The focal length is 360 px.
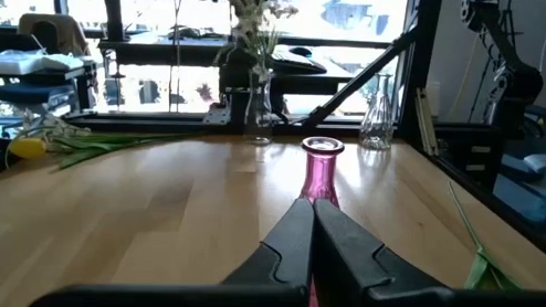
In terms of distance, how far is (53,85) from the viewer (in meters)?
2.03

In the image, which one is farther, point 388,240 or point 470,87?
point 470,87

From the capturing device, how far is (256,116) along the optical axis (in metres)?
0.73

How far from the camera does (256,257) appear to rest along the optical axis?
6.8cm

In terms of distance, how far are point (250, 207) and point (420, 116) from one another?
0.46 meters

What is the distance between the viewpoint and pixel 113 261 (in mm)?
369

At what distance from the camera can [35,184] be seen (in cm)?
51.5

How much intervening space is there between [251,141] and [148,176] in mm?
237

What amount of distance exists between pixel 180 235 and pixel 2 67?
194.0cm

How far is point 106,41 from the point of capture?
1093 mm

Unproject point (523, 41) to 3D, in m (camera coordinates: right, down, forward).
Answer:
(2.395, -1.073, 3.333)

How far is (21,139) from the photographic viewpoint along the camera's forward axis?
1.929ft

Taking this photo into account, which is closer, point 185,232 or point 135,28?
point 185,232

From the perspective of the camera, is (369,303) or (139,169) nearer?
(369,303)

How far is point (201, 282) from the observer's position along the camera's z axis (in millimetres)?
347

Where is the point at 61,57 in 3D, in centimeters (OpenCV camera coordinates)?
(-121.5, -54.9, 205.6)

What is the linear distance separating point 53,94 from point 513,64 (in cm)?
227.3

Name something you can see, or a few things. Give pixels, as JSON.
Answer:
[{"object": "clear vase", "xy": [258, 114]}]
